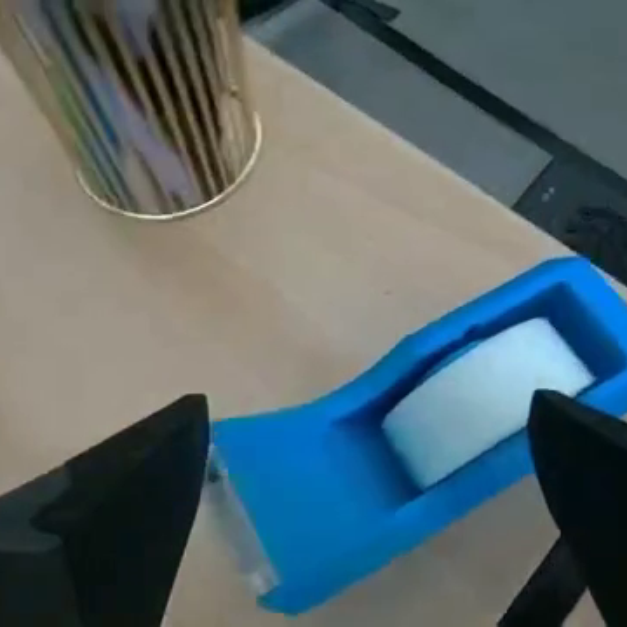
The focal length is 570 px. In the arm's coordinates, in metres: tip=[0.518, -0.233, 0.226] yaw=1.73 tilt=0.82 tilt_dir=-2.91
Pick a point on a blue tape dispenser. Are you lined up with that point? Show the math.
Blue tape dispenser: pixel (451, 427)
Where the gripper would land if lowered vertically: (367, 455)
Gap right in the image ≈ 0.020 m
Gap up in the image ≈ 0.003 m
Image right, in the arm's axes = (cos(yaw), sin(yaw)) = (cos(1.73), sin(1.73)) = (-0.159, 0.987)
Image up, in the arm's axes = (-sin(yaw), cos(yaw)) = (-0.987, -0.159)
Move = gap right * image right + gap up * image up = 0.020 * (-0.159, 0.987) + 0.003 * (-0.987, -0.159) = (-0.006, 0.019) m
Target = tip + move = (0.518, -0.233) + (-0.006, 0.019) = (0.512, -0.214) m
Distance to move = sqrt((-0.006)^2 + 0.019^2) = 0.01992 m
Lined up (within 0.02 m)? 0.01992 < 0.02, so yes
